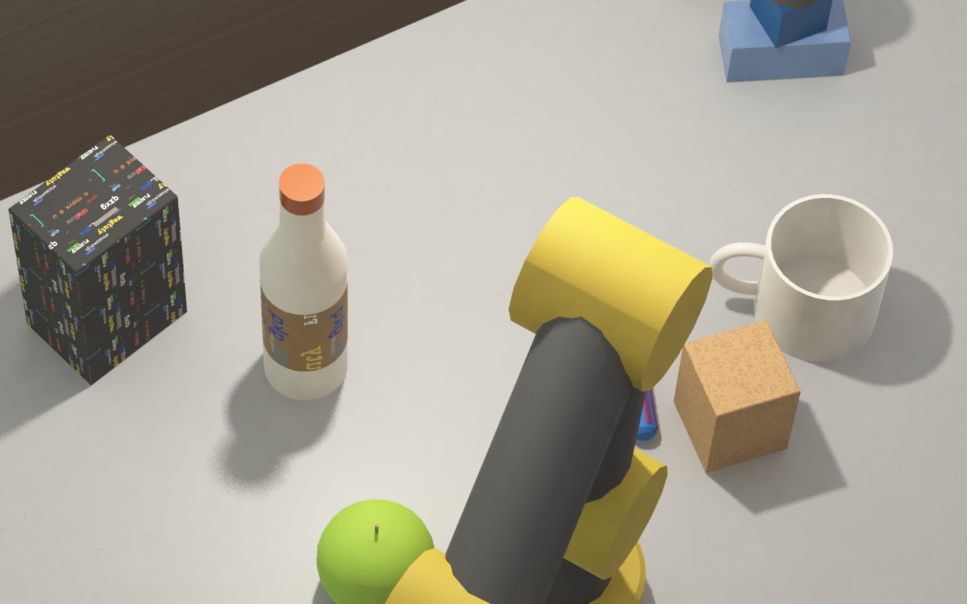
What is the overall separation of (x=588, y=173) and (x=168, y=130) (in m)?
0.316

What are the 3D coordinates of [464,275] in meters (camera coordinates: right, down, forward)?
(-0.014, -0.020, 2.307)

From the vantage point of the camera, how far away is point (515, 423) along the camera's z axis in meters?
1.835

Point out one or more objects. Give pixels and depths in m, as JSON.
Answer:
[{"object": "box", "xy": [100, 258], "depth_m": 2.131}]

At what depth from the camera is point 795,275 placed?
2.312 meters

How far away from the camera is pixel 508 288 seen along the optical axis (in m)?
2.302

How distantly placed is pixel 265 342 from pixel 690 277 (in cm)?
46.5

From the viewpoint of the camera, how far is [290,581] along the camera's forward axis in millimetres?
2168

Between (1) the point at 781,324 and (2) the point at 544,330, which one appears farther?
(1) the point at 781,324

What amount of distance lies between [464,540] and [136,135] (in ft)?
3.825

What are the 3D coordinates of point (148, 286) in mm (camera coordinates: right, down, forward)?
(-235, -11, 2210)

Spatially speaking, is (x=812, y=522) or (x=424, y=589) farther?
(x=812, y=522)

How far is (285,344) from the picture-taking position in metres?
2.185

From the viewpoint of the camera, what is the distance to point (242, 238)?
2.317 metres

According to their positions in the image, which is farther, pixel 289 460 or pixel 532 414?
pixel 289 460

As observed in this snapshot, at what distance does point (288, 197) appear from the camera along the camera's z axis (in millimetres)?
2059

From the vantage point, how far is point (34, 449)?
2.216m

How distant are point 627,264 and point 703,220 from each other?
1.668 feet
